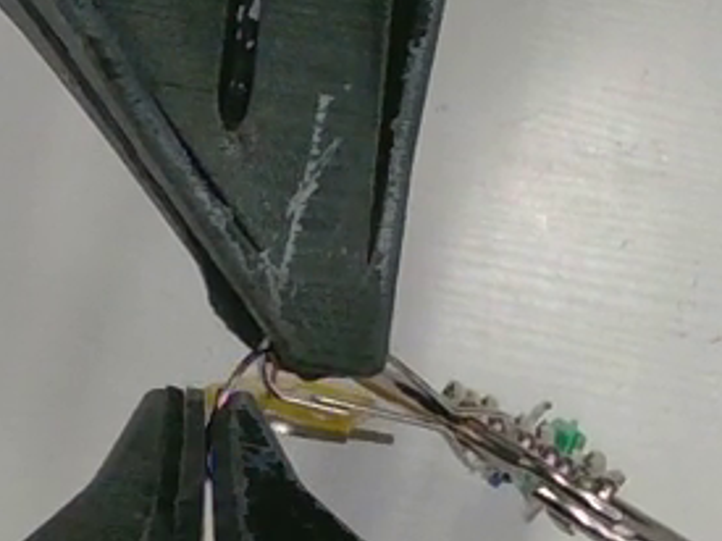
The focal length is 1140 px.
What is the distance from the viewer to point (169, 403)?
5.30 inches

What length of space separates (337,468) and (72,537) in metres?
0.307

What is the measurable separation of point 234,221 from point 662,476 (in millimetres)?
275

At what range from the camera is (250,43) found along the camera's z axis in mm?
142

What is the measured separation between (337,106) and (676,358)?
0.874ft

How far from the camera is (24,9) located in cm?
14.0

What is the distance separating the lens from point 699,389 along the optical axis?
0.385 metres

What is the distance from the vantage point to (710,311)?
38.7 centimetres

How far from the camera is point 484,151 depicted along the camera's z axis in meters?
0.400

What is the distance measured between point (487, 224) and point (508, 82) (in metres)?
0.050

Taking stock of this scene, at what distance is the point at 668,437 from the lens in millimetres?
384

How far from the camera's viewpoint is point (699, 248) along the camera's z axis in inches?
15.32

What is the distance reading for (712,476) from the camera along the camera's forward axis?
1.251ft

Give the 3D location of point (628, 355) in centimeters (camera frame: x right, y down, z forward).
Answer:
(8.6, 2.8, 38.8)

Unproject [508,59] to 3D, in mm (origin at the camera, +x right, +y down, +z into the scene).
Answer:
(49, -73, 402)

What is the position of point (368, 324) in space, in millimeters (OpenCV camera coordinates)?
(1, 7, 146)
